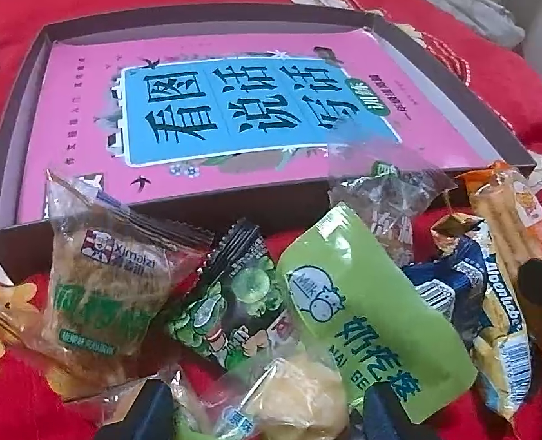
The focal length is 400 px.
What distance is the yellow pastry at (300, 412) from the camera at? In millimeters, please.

96 millimeters

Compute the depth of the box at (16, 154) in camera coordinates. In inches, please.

7.1 inches

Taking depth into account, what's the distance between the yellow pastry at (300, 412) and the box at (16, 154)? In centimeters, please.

18.8 centimeters

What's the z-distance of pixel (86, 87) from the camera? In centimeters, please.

24.4 centimeters

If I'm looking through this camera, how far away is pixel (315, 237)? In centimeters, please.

12.1 centimeters

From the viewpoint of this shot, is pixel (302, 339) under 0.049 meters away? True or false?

False

